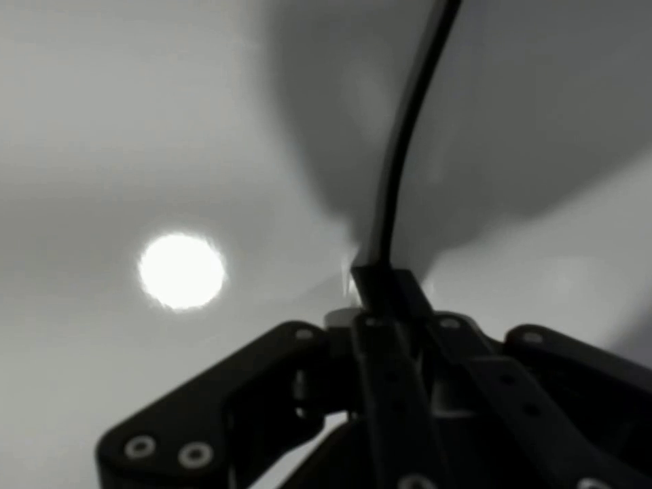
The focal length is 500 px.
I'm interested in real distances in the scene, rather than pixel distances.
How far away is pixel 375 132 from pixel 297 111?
2.4cm

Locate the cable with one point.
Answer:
(403, 129)

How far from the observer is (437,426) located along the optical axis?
0.086 meters

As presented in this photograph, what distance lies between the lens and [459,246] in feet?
0.576

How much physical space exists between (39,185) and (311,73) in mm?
93

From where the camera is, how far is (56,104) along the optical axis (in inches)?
5.60

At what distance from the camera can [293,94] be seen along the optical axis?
0.478 feet

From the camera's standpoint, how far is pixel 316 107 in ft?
0.486

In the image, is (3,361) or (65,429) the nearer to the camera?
(3,361)

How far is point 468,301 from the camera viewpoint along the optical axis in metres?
0.188

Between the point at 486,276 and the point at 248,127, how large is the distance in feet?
0.327

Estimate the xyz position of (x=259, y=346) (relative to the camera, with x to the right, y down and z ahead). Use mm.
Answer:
(-15, 23, 113)

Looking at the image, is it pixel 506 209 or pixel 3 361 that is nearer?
pixel 506 209

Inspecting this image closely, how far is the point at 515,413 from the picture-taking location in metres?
0.090

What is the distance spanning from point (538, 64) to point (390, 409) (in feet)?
0.361

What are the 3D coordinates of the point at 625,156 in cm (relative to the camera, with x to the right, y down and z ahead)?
(9.3, -2.8, 16.2)

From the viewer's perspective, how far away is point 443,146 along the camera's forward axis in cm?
15.7

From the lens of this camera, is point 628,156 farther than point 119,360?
No
